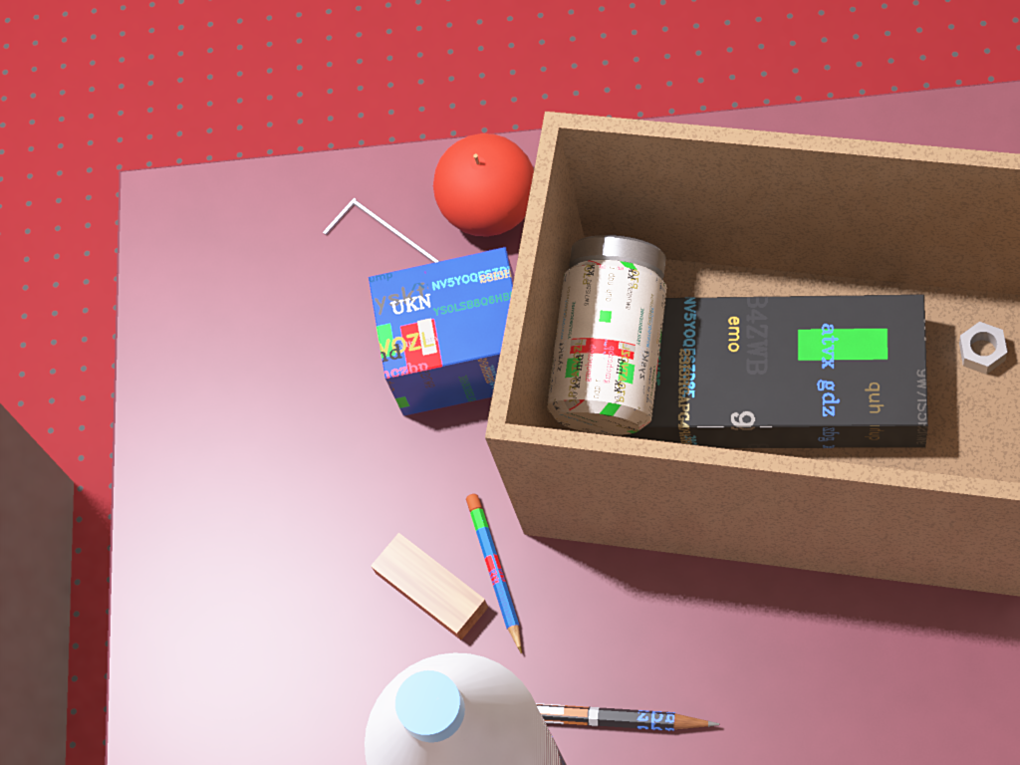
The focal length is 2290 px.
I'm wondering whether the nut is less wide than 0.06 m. Yes
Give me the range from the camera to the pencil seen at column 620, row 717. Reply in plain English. The photo places the pencil seen at column 620, row 717 at a depth of 1.33 m.
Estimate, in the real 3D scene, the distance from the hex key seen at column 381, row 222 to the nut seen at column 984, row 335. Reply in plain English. The real-world distance between the hex key seen at column 381, row 222 and the nut seen at column 984, row 335 is approximately 0.39 m.
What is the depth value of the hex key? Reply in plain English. By my estimate, the hex key is 1.48 m from the camera.
